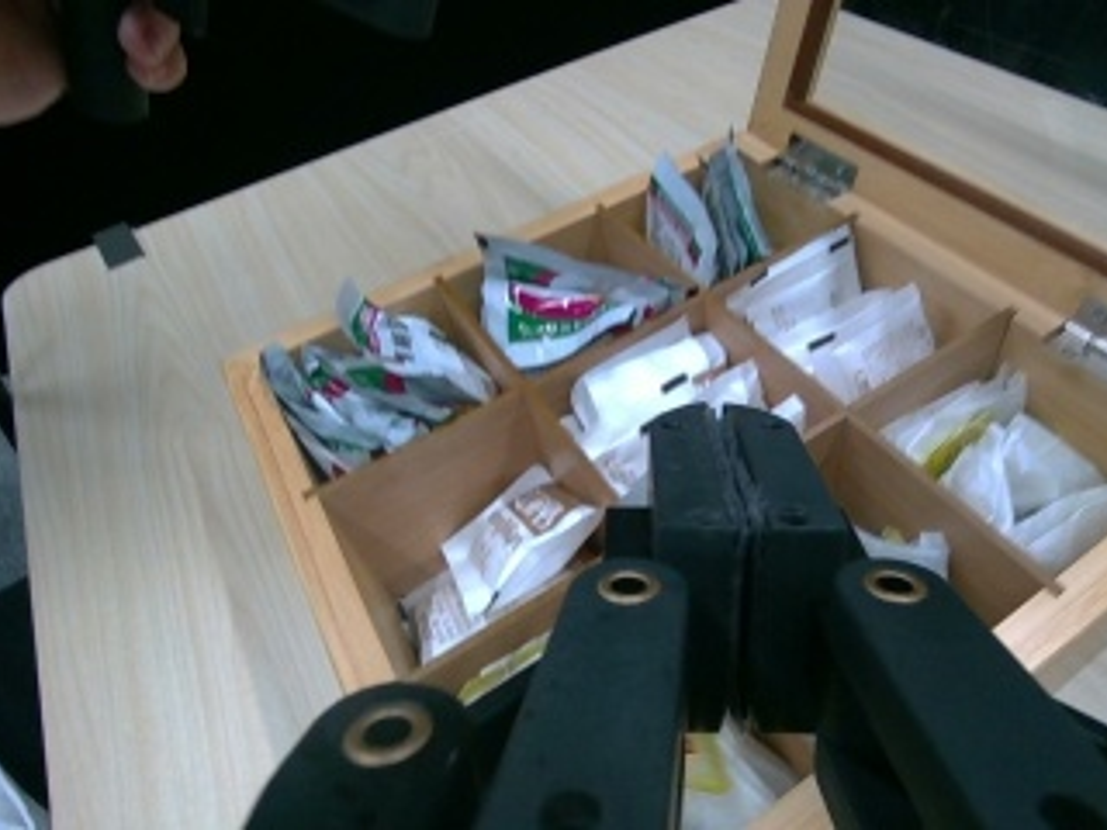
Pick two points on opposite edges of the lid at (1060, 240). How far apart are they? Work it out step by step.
Physical size ~ 6.5 cm
Endpoints: (1032, 321), (1105, 112)
Size in the image = sqrt((1105 - 1032)**2 + (321 - 112)**2) = 221 px
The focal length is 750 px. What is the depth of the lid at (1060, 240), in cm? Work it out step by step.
Distance from the camera = focal length * physical size / size in the image = 750 * 6.5 / 221 = 22.1 cm
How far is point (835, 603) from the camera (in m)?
0.073
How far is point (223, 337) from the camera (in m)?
0.386
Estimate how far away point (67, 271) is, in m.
0.442
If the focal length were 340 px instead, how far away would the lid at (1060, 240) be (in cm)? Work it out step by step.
Distance from the camera = focal length * physical size / size in the image = 340 * 6.5 / 221 = 10.0 cm
